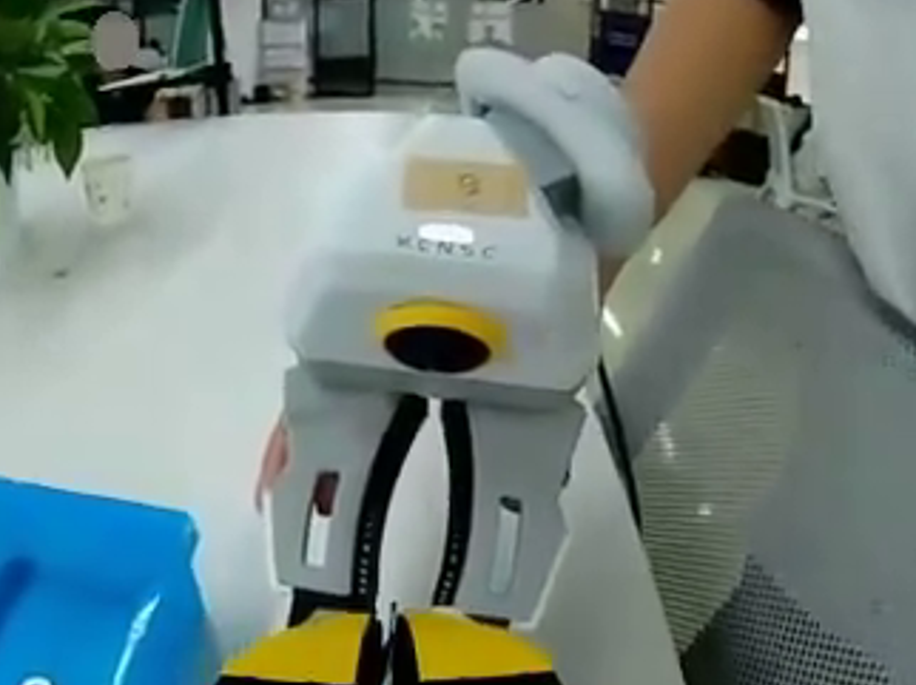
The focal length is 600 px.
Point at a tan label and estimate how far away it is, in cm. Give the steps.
Location: (436, 186)
Opposite edges: (404, 184), (526, 190)
Apparent size = √((526 − 404)² + (190 − 184)²) = 122 px
Physical size ≈ 2.7 cm
Depth = focal length × physical size / apparent size = 600 × 2.7 / 122 = 13.3 cm
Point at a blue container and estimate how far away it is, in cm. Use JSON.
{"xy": [24, 581], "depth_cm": 23.0}
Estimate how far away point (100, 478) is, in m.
0.302
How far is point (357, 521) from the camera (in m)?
0.160
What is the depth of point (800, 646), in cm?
19.8
